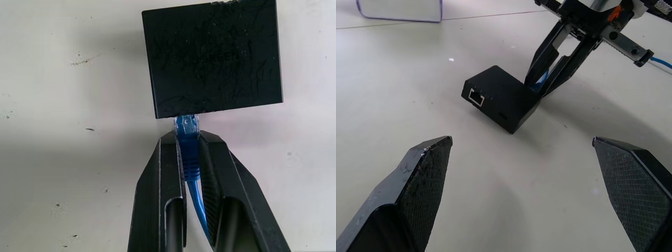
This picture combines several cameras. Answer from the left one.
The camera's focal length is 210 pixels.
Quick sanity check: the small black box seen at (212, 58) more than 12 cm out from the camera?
nope
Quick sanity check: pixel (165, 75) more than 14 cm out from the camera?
nope
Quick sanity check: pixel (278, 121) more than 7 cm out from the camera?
yep
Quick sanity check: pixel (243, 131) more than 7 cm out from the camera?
yep
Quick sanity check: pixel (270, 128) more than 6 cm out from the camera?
yep
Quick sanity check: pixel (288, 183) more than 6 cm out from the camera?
yep
